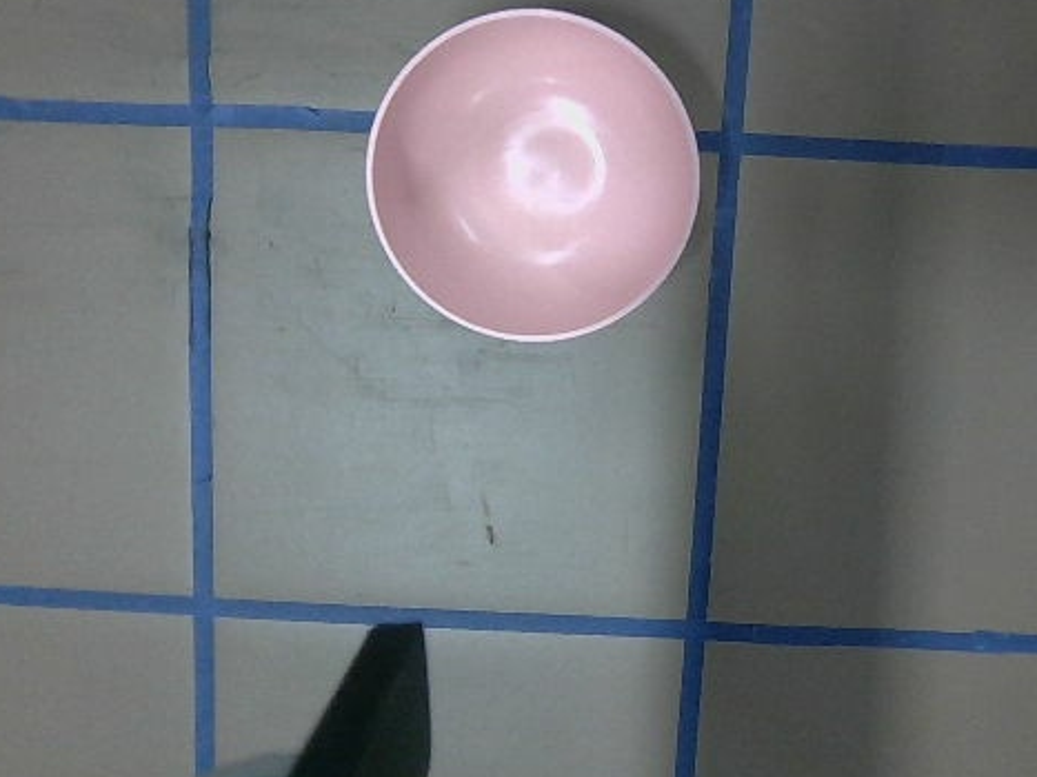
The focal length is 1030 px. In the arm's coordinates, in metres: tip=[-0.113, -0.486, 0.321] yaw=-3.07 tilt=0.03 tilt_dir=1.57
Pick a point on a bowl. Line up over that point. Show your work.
Bowl: at (529, 163)
Spot straight below the gripper: (680, 300)
Offset right in the picture ~ -0.069 m
Offset up in the picture ~ 0.065 m
Picture right, in the arm's axes = (cos(yaw), sin(yaw)) = (cos(-3.07), sin(-3.07)) = (-0.997, -0.072)
Picture up, in the arm's axes = (-sin(yaw), cos(yaw)) = (0.072, -0.997)
Move = offset right * picture right + offset up * picture up = -0.069 * (-0.997, -0.072) + 0.065 * (0.072, -0.997) = (0.073, -0.060) m
New position = tip + move = (-0.113, -0.486) + (0.073, -0.060) = (-0.040, -0.546) m
Distance to move = sqrt(0.073**2 + (-0.060)**2) = 0.094 m
Lined up before the move (within 0.02 m)? 0.094 >= 0.02, so no
